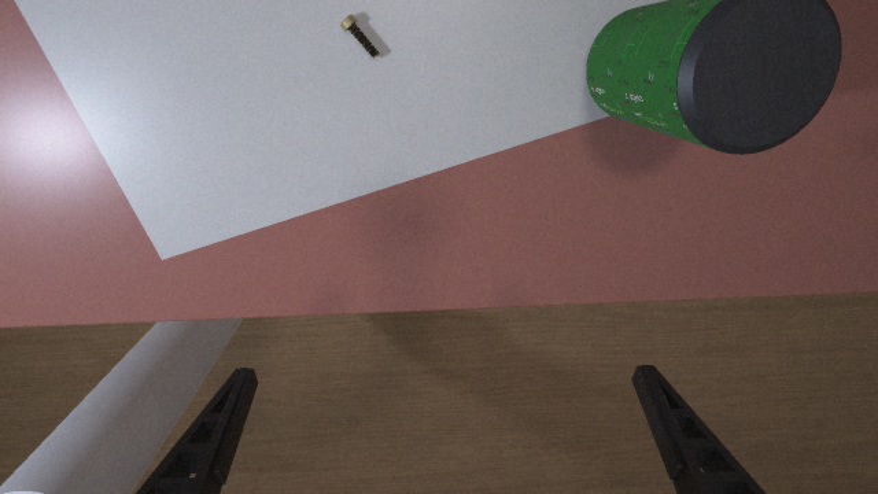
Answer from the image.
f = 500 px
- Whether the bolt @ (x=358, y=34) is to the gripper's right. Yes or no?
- no
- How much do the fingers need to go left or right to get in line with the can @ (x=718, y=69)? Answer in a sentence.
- The horizontal offset in the image from the tool tip to the can @ (x=718, y=69) is 0.109 m right.
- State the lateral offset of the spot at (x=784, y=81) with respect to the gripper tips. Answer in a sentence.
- The lateral offset of the spot at (x=784, y=81) from the gripper fingertips is 0.136 m right.
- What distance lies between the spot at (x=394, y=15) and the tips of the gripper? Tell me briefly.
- Distance from the fingertips to the spot at (x=394, y=15): 0.233 m.
